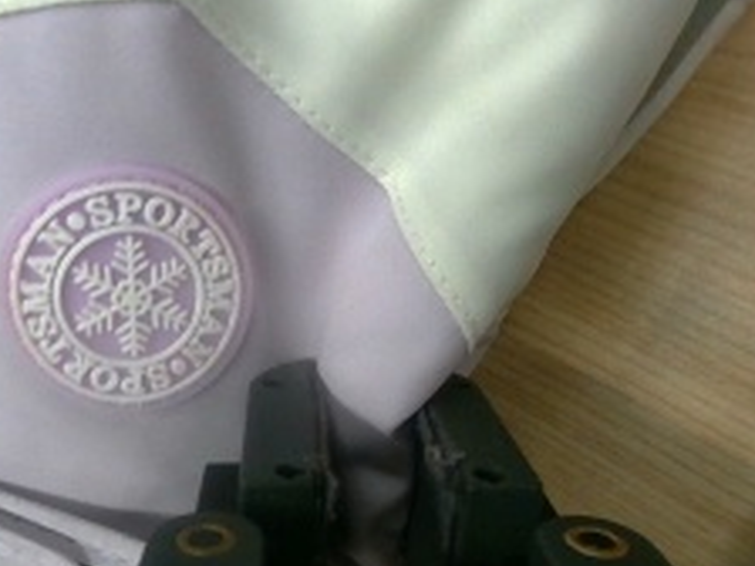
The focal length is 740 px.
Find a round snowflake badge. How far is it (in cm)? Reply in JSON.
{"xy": [129, 294], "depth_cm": 8.9}
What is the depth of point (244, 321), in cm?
9.2
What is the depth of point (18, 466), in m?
0.097
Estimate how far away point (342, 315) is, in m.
0.092
